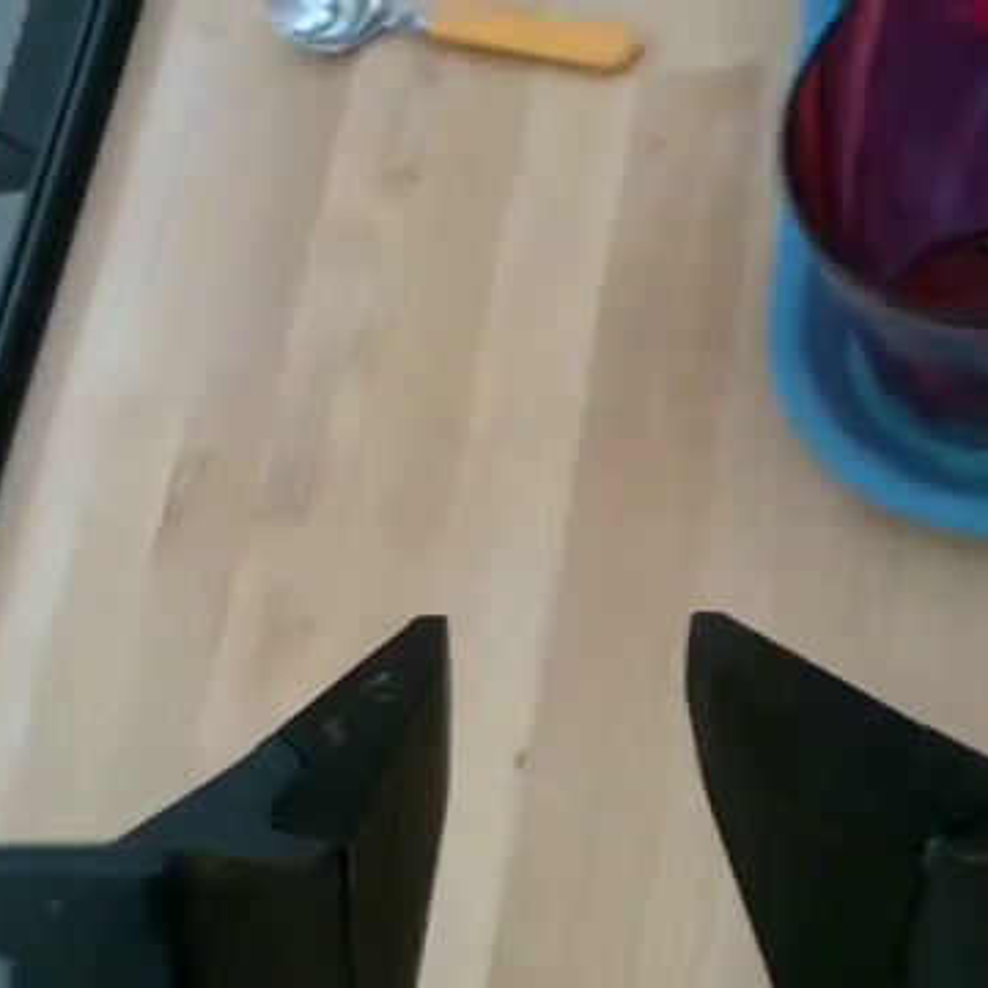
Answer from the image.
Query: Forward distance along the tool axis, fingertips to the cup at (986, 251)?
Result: 17cm.
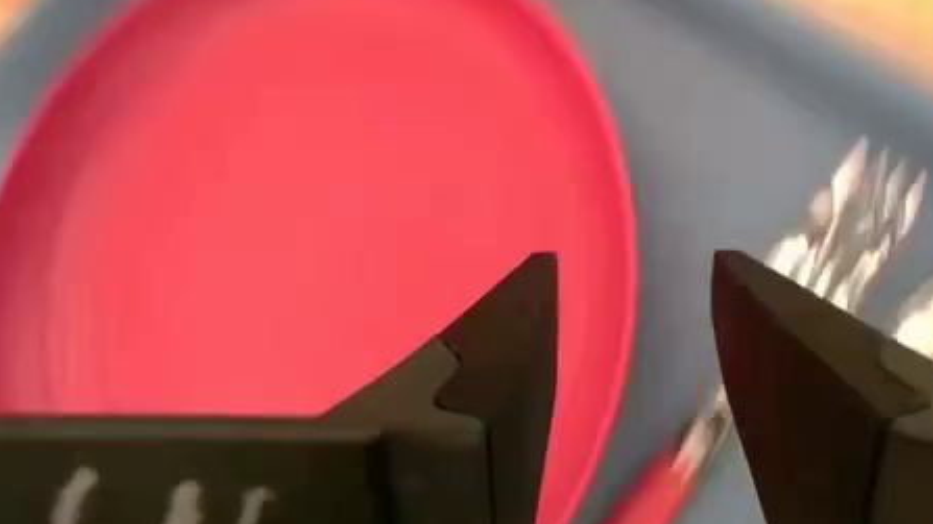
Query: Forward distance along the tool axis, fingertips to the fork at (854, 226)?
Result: 7cm.
